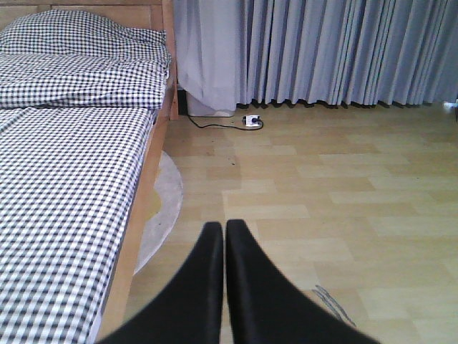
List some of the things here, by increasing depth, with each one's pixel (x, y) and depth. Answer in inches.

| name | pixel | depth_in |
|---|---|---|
| checkered bed | [69, 177] | 37.1 |
| round gray rug | [168, 188] | 64.4 |
| white power strip | [252, 120] | 88.8 |
| gray curtain | [330, 51] | 99.7 |

